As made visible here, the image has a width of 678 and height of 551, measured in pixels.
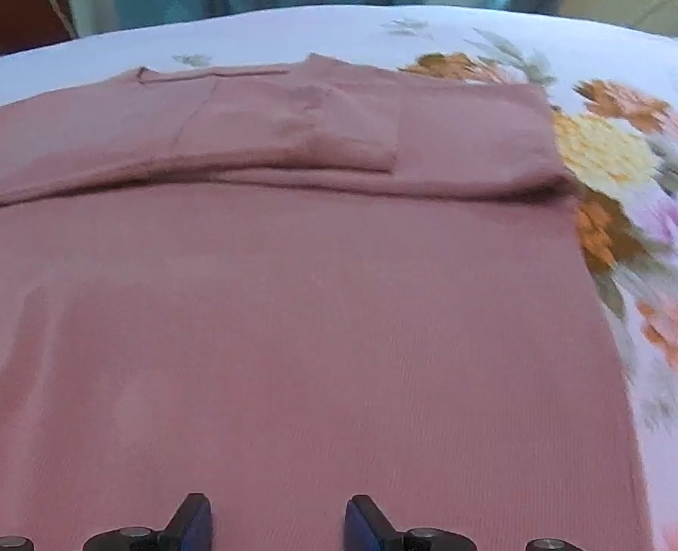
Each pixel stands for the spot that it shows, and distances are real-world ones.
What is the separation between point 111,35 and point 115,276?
22.50 inches

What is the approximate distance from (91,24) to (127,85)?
1.269 meters

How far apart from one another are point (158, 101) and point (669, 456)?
17.35 inches

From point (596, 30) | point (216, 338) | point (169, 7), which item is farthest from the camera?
point (169, 7)

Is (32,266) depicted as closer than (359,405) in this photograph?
No

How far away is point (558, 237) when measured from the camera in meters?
0.286

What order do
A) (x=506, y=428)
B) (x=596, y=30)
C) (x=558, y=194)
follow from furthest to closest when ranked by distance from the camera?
(x=596, y=30), (x=558, y=194), (x=506, y=428)

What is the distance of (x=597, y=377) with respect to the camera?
0.212m

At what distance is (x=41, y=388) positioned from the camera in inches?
8.15

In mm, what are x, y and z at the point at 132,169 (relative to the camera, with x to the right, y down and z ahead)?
(-128, -70, 338)

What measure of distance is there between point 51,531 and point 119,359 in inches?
3.18

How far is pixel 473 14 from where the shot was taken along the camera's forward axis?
0.642 meters

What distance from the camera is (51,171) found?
0.361m

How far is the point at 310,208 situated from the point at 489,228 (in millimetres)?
97

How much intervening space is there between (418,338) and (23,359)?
0.566ft

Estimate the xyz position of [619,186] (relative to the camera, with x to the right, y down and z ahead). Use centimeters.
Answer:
(19.1, -6.7, 34.9)

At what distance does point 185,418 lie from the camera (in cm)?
19.8

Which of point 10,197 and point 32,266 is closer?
point 32,266

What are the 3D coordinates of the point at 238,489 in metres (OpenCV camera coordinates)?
(-0.033, 0.071, 0.175)

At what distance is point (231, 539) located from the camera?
160 mm

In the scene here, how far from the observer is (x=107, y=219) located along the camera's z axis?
308mm

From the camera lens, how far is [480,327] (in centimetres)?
23.5

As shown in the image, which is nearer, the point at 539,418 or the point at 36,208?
the point at 539,418
